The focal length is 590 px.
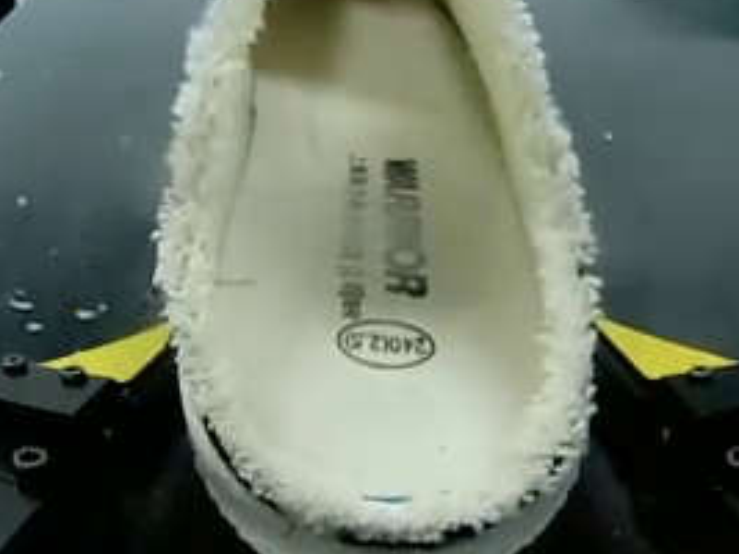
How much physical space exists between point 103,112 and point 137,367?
0.144 metres

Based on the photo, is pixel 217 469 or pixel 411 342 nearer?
pixel 217 469

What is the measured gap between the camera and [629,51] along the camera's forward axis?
25.5cm

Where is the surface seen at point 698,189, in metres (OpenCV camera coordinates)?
(0.115, -0.025, 0.181)

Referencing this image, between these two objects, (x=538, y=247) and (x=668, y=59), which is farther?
(x=668, y=59)

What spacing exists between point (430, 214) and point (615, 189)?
84 millimetres

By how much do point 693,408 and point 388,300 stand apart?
0.060 m

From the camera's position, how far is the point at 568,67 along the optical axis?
23.8 cm

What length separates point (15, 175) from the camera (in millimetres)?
173

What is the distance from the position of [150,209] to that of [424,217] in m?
0.085

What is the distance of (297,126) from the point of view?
0.493 ft

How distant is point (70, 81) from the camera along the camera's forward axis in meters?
0.215

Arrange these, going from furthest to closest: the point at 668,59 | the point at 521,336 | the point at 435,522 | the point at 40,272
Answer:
the point at 668,59 → the point at 40,272 → the point at 521,336 → the point at 435,522

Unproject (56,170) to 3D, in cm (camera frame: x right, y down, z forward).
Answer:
(-10.6, -3.0, 17.5)

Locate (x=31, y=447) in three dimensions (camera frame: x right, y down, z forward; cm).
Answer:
(-4.7, 2.7, 7.1)

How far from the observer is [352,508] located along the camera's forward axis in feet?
0.253

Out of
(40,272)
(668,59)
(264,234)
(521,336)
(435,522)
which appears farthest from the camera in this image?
(668,59)

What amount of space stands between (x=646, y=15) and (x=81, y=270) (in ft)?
1.043

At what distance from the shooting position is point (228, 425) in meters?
0.082

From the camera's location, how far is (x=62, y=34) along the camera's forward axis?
0.248m

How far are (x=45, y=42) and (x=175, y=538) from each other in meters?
0.245

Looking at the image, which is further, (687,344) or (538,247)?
(687,344)

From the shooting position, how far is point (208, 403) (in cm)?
8.2
